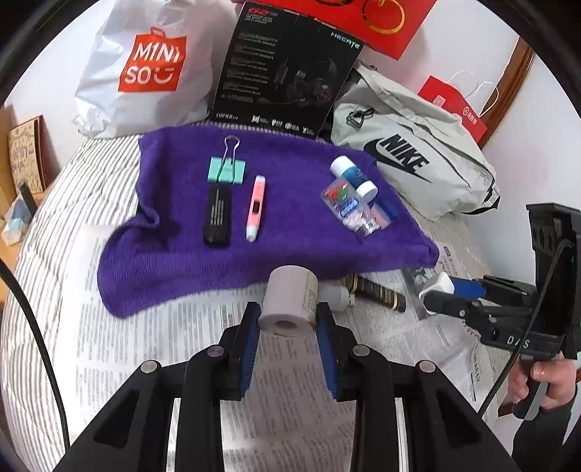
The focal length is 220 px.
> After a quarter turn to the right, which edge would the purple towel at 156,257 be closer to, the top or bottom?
Top
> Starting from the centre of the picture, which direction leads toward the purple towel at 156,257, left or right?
Left
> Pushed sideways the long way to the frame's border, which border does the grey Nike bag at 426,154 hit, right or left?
Left
